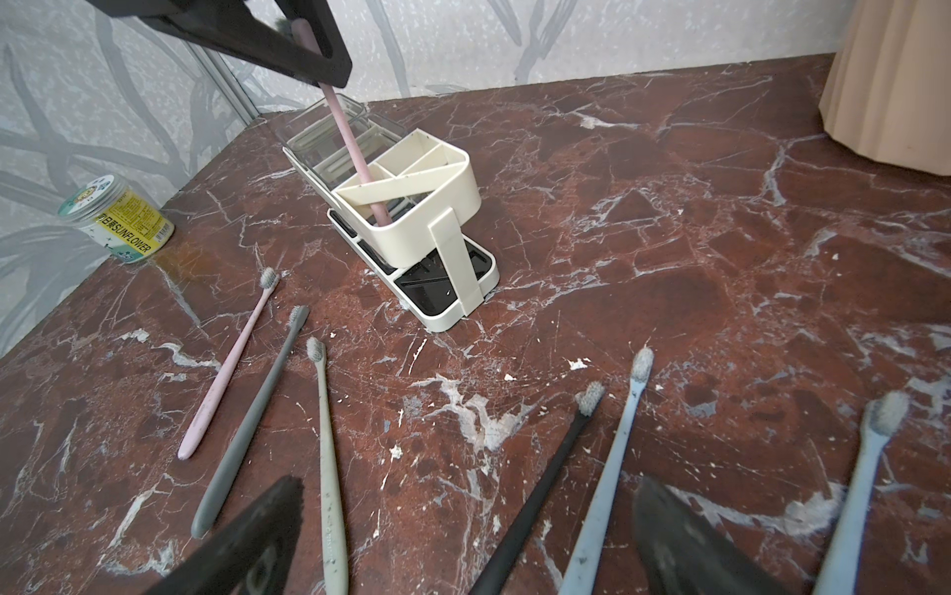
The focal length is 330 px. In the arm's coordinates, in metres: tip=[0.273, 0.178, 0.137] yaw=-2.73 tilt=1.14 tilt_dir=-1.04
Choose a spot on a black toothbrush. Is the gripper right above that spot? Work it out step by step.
Black toothbrush: at (503, 561)
Spot straight below the gripper: (522, 535)
Error right in the picture ≈ -0.011 m
Error up in the picture ≈ -0.011 m
Picture right, in the arm's axes = (cos(yaw), sin(yaw)) = (cos(-2.73), sin(-2.73)) = (-0.916, -0.400)
Picture up, in the arm's axes = (-sin(yaw), cos(yaw)) = (0.400, -0.916)
Move = error right × picture right + error up × picture up = -0.011 × (-0.916, -0.400) + (-0.011) × (0.400, -0.916) = (0.006, 0.014) m
New position = tip + move = (0.273, 0.178) + (0.006, 0.014) = (0.279, 0.192) m
Distance to move = √(0.006² + 0.014²) = 0.015 m
Lined up (within 0.02 m)? 0.015 < 0.02, so yes
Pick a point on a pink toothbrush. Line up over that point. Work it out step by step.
Pink toothbrush: at (269, 277)
Spot straight below the gripper: (522, 535)
Error right in the picture ≈ -0.254 m
Error up in the picture ≈ 0.225 m
Picture right, in the arm's axes = (cos(yaw), sin(yaw)) = (cos(-2.73), sin(-2.73)) = (-0.916, -0.400)
Picture up, in the arm's axes = (-sin(yaw), cos(yaw)) = (0.400, -0.916)
Move = error right × picture right + error up × picture up = -0.254 × (-0.916, -0.400) + 0.225 × (0.400, -0.916) = (0.323, -0.104) m
New position = tip + move = (0.273, 0.178) + (0.323, -0.104) = (0.596, 0.074) m
Distance to move = √(0.323² + (-0.104)²) = 0.339 m
Lined up before the move (within 0.02 m)? 0.339 ≥ 0.02, so no
